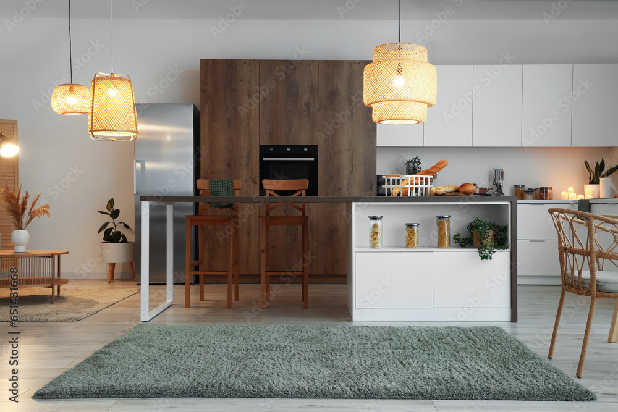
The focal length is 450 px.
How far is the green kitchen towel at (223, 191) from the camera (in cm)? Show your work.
Opposite edges: (221, 179), (221, 208)
True size ≈ 21.5 cm
Size in pixels = 208 - 179 = 29 px
Depth = focal length * true size / size in pixels = 450 * 21.5 / 29 = 333.6 cm
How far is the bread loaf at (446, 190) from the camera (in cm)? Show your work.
Opposite edges: (430, 191), (459, 187)
True size ≈ 20.1 cm
Size in pixels = sqrt((459 - 430)^2 + (191 - 187)^2) = 29 px
Depth = focal length * true size / size in pixels = 450 * 20.1 / 29 = 311.9 cm
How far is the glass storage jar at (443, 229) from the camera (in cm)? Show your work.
Opposite edges: (442, 215), (443, 248)
True size ≈ 22.2 cm
Size in pixels = sqrt((443 - 442)^2 + (248 - 215)^2) = 33 px
Depth = focal length * true size / size in pixels = 450 * 22.2 / 33 = 302.7 cm
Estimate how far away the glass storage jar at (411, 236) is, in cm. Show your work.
Opposite edges: (412, 222), (412, 247)
True size ≈ 16.7 cm
Size in pixels = 247 - 222 = 25 px
Depth = focal length * true size / size in pixels = 450 * 16.7 / 25 = 300.6 cm
